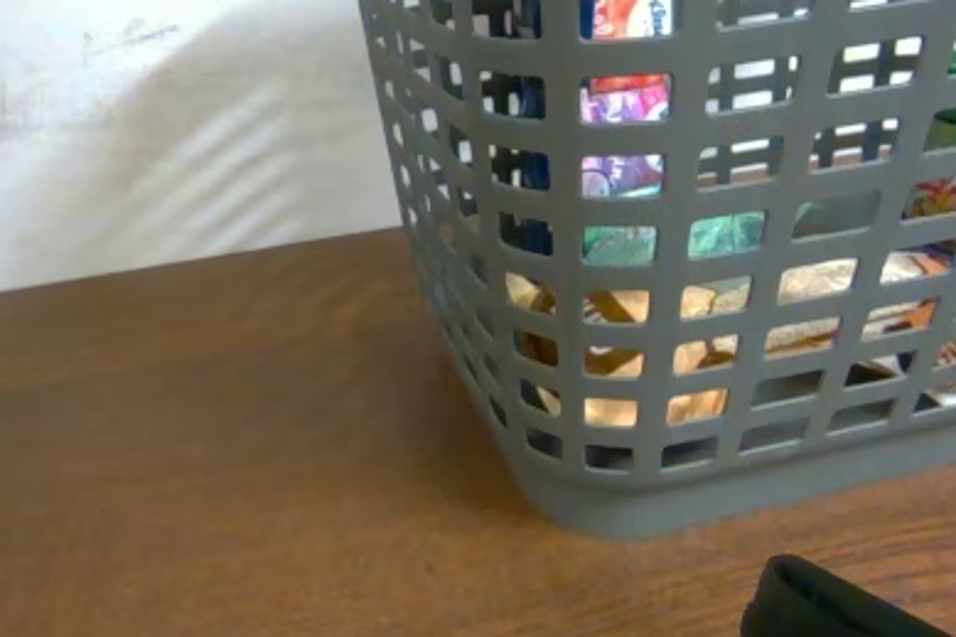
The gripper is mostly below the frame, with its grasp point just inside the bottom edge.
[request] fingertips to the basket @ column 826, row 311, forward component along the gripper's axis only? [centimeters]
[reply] Around 16.8 centimetres forward.
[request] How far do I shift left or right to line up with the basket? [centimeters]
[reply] Should be 15.5 centimetres right.
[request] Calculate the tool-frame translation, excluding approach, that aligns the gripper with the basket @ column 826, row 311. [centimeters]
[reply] Go 15.5 centimetres right and 4.0 centimetres down.
